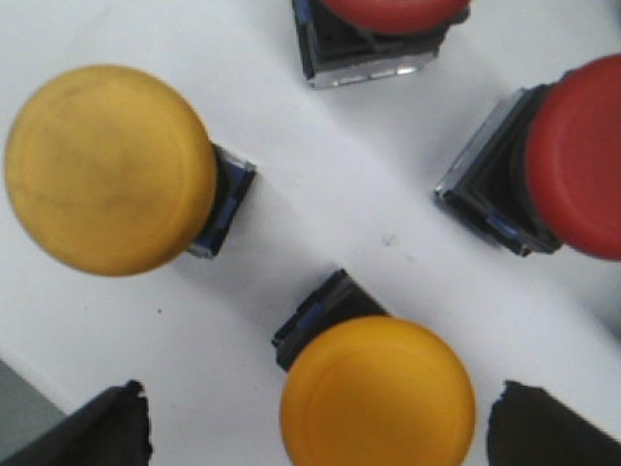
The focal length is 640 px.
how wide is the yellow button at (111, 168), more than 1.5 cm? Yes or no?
yes

